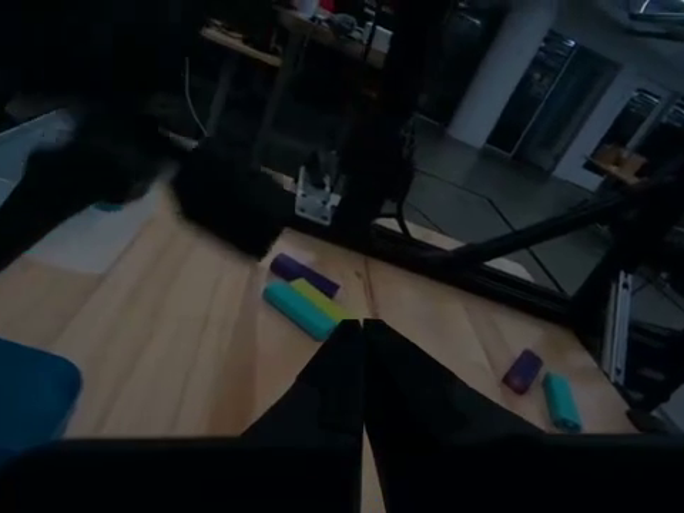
Let me know the depth of the spot at <616, 57>.
=> Around 15.3 feet
Depth of the spot at <537, 46> from the viewer?
=> Around 15.6 feet
Range to the spot at <649, 47>?
=> Around 15.0 feet
Estimate depth: the spot at <455, 126>.
=> Around 17.0 feet
What's the z-distance of the spot at <510, 70> from the camera?
=> Around 16.0 feet
How far from the camera would you say the spot at <194, 298> is?
=> Around 1.3 feet
Camera distance of the spot at <516, 84>?
=> Around 16.1 feet
how far is the spot at <455, 126> from the spot at <649, 47> in real life
=> Around 6.3 feet
